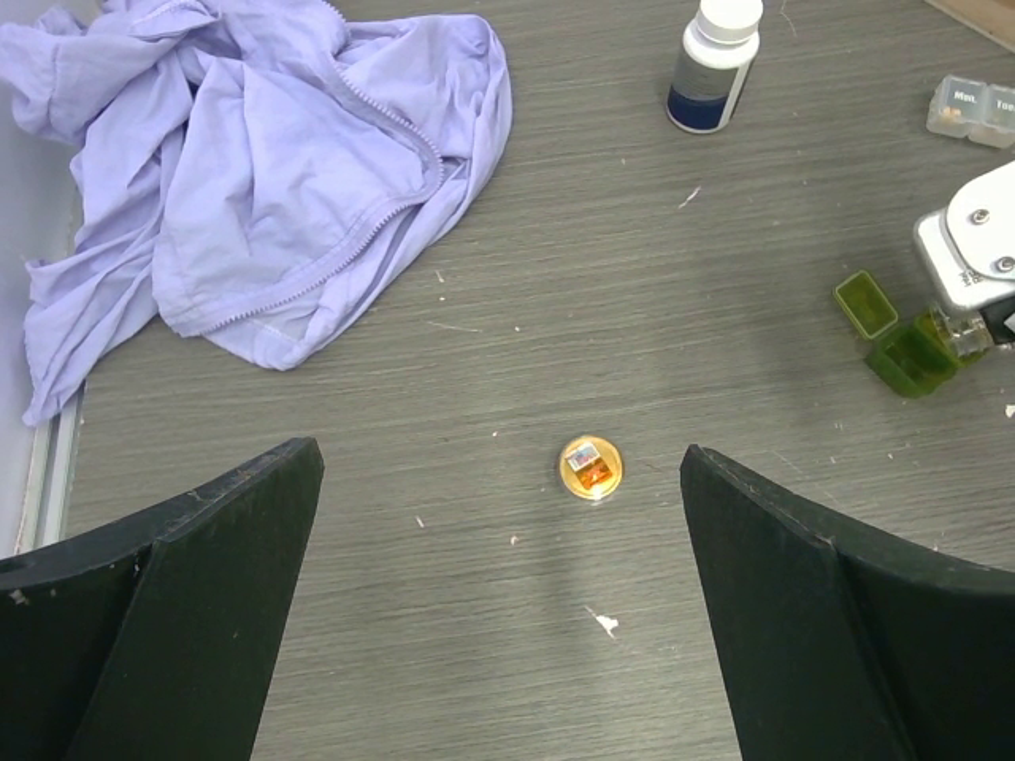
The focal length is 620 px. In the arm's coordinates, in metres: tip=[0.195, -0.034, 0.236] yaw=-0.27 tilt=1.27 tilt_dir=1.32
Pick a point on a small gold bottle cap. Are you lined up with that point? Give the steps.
Small gold bottle cap: at (590, 460)
Spot straight below the gripper: (521, 559)
Offset right in the image ~ 0.041 m
Offset up in the image ~ 0.054 m
Image right, in the arm's axes = (cos(yaw), sin(yaw)) = (cos(-0.27), sin(-0.27)) = (0.964, -0.267)
Image up, in the arm's axes = (-sin(yaw), cos(yaw)) = (0.267, 0.964)
Move = offset right * image right + offset up * image up = 0.041 * (0.964, -0.267) + 0.054 * (0.267, 0.964) = (0.054, 0.041) m
Goal = tip + move = (0.195, -0.034) + (0.054, 0.041) = (0.249, 0.007) m
Distance to move = sqrt(0.054**2 + 0.041**2) = 0.068 m
Lined up (within 0.02 m)? 0.068 >= 0.02, so no
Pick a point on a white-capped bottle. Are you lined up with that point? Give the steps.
White-capped bottle: at (720, 46)
Spot straight below the gripper: (521, 559)
Offset right in the image ~ 0.131 m
Offset up in the image ~ 0.308 m
Image right, in the arm's axes = (cos(yaw), sin(yaw)) = (cos(-0.27), sin(-0.27)) = (0.964, -0.267)
Image up, in the arm's axes = (-sin(yaw), cos(yaw)) = (0.267, 0.964)
Move = offset right * image right + offset up * image up = 0.131 * (0.964, -0.267) + 0.308 * (0.267, 0.964) = (0.209, 0.262) m
Goal = tip + move = (0.195, -0.034) + (0.209, 0.262) = (0.404, 0.228) m
Distance to move = sqrt(0.209**2 + 0.262**2) = 0.335 m
Lined up (within 0.02 m)? 0.335 >= 0.02, so no
